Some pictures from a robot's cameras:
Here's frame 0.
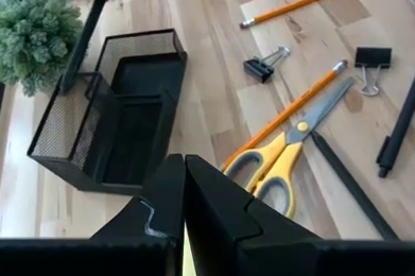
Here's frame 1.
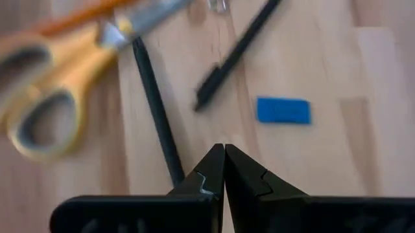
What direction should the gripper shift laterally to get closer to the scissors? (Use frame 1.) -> left
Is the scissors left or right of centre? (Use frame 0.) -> right
